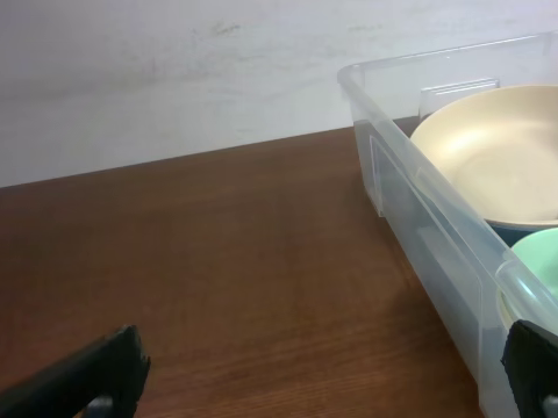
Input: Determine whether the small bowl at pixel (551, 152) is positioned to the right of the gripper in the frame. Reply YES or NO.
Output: YES.
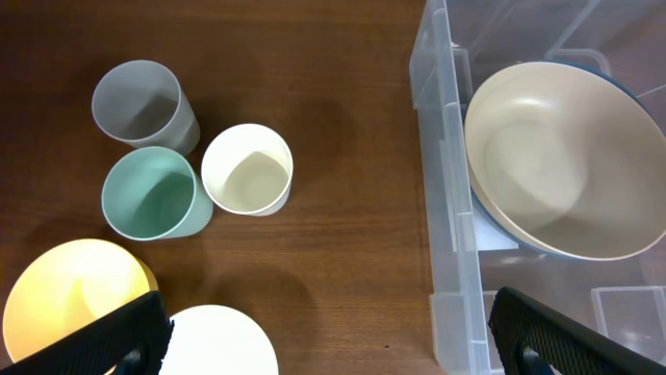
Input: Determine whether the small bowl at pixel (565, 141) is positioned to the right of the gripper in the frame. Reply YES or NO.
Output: YES.
